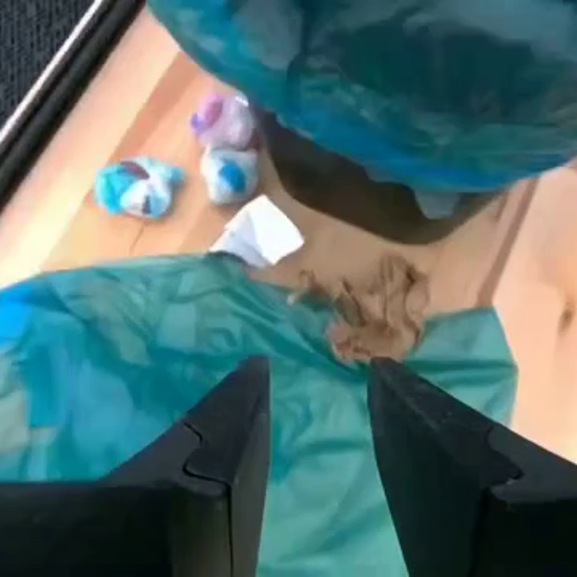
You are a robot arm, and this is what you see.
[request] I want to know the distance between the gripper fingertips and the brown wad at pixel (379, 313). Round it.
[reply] Something like 24 cm.
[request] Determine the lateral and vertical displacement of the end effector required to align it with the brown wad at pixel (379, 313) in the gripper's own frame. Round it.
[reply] Move 6 cm right and 7 cm down.
